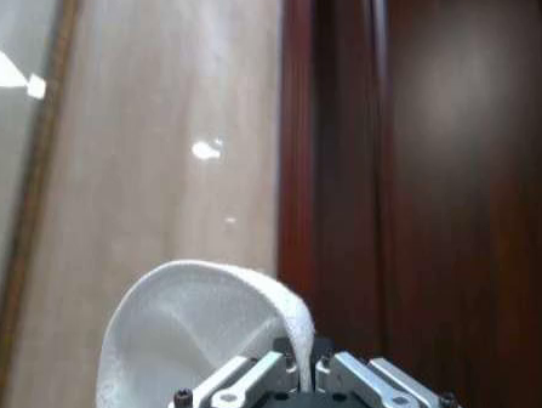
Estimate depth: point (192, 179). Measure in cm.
Point (192, 179) sits about 77.8 cm away.
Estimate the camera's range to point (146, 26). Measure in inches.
That's 34.9 in.
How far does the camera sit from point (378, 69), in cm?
I'd say 91.3 cm.
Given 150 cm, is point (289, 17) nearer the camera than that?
Yes
